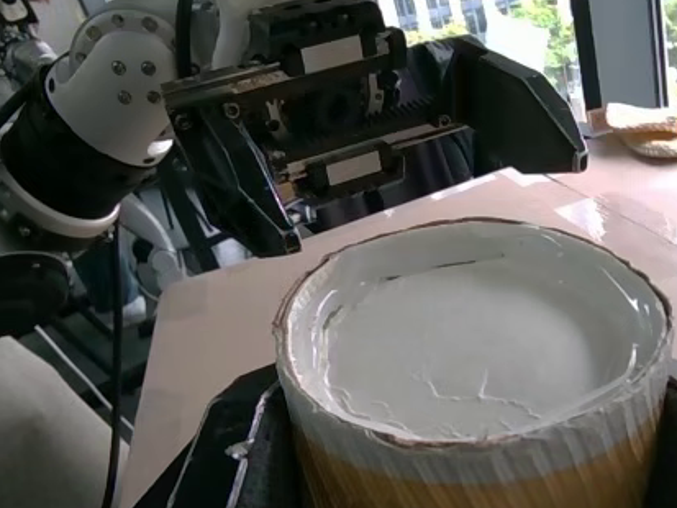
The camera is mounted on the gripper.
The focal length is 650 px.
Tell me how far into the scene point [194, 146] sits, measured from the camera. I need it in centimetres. I'd estimate 18.3 centimetres.
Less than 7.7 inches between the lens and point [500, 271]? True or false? True.
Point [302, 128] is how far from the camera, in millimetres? Roughly 205 millimetres.
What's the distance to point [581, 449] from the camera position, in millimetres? I'd say 65 millimetres.
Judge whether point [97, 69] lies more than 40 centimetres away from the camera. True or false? False.
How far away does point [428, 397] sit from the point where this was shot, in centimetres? Point [428, 397] sits about 7.4 centimetres away.
